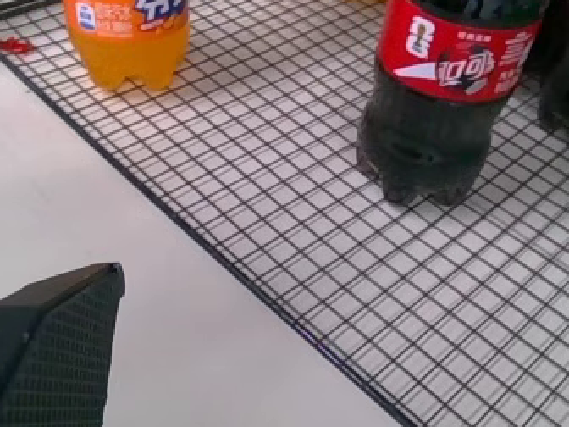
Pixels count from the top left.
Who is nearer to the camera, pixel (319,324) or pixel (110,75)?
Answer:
Pixel (319,324), it seems.
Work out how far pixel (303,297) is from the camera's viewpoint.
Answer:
The depth is 28.0 cm.
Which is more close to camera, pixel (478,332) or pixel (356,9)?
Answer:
Pixel (478,332) is the nearer one.
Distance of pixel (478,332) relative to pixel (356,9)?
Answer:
The distance is about 26.5 cm.
